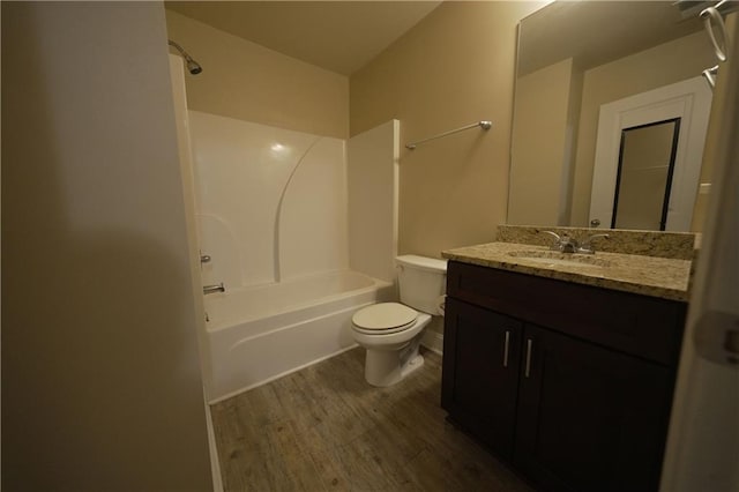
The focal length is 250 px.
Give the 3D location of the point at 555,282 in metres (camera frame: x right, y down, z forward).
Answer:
(0.59, 0.12, 0.80)

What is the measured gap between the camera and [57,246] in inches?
18.3

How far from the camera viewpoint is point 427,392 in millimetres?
1474

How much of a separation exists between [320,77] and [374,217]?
4.60 ft

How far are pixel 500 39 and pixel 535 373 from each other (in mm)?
1675

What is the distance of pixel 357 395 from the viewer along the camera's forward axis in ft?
4.76

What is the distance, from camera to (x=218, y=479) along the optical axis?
3.11ft

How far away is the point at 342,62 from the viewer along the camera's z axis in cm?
228

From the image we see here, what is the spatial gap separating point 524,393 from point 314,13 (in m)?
2.43

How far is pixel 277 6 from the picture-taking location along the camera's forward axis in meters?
1.65

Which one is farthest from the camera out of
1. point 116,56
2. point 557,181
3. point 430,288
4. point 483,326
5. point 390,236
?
point 390,236

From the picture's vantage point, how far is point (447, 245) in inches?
70.2

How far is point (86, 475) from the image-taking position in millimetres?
529

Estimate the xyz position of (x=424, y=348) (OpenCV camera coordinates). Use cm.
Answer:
(42, 78, 193)

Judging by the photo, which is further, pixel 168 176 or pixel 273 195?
pixel 273 195

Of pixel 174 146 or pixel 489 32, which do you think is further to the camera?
pixel 489 32

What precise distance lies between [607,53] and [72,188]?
1.86m

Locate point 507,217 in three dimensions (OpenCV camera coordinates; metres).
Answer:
(0.79, -0.16, 1.45)

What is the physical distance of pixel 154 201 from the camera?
0.52 metres

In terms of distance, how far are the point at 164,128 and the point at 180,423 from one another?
673 millimetres

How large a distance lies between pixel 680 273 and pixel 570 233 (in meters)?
0.49

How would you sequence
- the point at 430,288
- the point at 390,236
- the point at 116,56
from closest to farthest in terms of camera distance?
the point at 116,56 → the point at 430,288 → the point at 390,236
